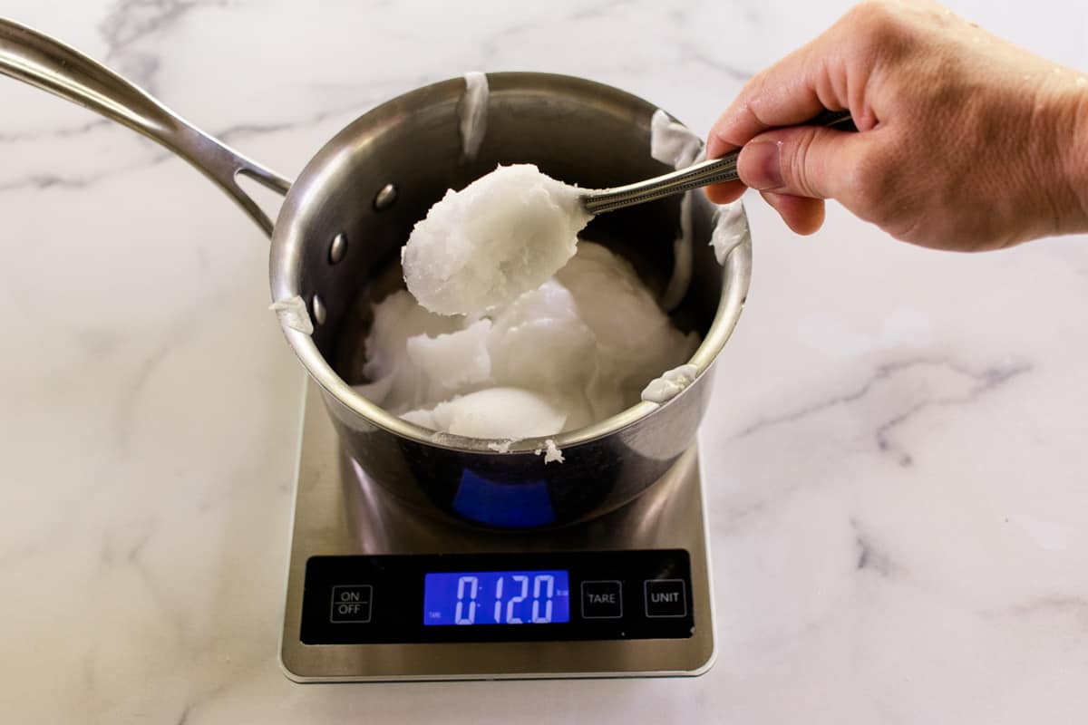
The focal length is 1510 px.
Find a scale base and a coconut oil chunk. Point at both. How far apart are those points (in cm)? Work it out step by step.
Scale base: pixel (423, 535), depth ~ 53.9 cm
Coconut oil chunk: pixel (491, 240), depth ~ 51.8 cm
Offset in the image plane ~ 10.7 cm
Depth offset = 53.9 - 51.8 = 2.1 cm
Straight-line distance = sqrt(offset in the image plane**2 + depth offset**2) = sqrt(10.7**2 + 2.1**2) = 10.9 cm
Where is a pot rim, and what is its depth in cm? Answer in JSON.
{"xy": [445, 440], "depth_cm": 45.9}
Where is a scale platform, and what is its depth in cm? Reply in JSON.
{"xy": [489, 584], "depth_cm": 52.6}
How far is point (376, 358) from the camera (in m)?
0.58
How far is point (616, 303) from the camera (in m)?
0.58
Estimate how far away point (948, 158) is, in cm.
43.4
